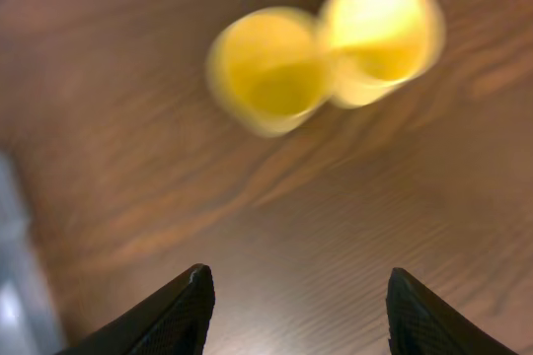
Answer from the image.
[INFO] the yellow cup located at [269, 80] L-R distance from jaws: 0.02 metres left
[INFO] camera range to the yellow cup located at [269, 80]: 0.22 metres
[INFO] Image vertical correction to aim the gripper at the yellow cup located at [269, 80]: up
